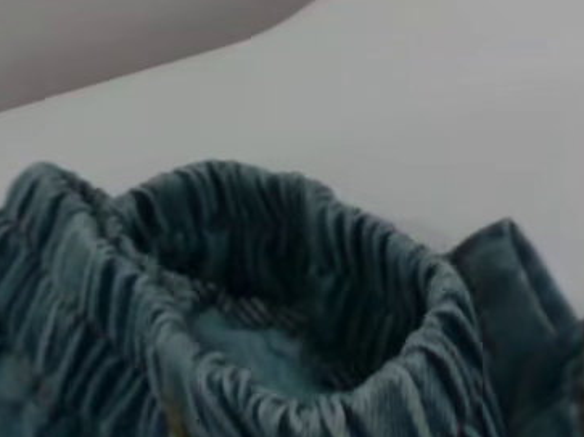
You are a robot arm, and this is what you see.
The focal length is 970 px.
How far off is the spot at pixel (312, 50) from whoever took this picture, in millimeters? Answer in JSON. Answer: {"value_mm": 375}
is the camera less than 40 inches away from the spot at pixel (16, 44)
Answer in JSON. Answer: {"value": true}
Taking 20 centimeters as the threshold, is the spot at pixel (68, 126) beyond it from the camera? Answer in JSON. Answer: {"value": true}
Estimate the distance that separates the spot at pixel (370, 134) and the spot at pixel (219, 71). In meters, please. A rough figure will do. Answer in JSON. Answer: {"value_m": 0.09}
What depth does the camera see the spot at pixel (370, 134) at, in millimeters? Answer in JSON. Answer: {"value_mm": 329}
